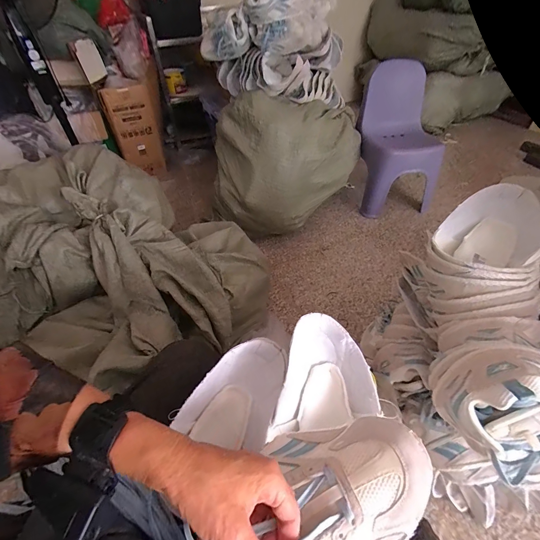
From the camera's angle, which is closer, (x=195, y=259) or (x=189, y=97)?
(x=195, y=259)

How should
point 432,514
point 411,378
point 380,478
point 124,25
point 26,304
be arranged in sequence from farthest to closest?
point 124,25 → point 26,304 → point 432,514 → point 411,378 → point 380,478

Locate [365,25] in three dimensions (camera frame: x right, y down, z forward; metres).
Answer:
(0.620, -1.583, 1.912)

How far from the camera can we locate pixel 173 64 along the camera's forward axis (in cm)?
130.6

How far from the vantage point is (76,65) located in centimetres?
131.6

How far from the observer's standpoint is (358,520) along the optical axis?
26.9cm

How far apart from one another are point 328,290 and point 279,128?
2.017 ft

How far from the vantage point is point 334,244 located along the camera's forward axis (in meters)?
1.296

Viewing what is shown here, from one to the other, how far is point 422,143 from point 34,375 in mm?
1603

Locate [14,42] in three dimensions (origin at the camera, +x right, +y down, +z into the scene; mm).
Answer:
(-1124, -1002, 1299)

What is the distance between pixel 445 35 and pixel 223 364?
7.306 ft

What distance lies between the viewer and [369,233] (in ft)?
4.434

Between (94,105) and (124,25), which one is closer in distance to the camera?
(124,25)

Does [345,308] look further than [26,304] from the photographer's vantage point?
Yes

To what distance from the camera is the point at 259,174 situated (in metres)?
1.110

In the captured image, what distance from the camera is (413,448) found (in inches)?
10.97

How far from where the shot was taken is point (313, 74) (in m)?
1.087

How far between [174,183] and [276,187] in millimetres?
700

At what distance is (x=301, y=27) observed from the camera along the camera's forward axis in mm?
969

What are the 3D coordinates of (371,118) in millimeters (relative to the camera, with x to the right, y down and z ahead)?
(459, -681, 1332)

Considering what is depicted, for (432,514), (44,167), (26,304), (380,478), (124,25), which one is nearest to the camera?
(380,478)

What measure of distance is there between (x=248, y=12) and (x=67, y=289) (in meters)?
0.983

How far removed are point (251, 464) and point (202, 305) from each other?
54.3 centimetres
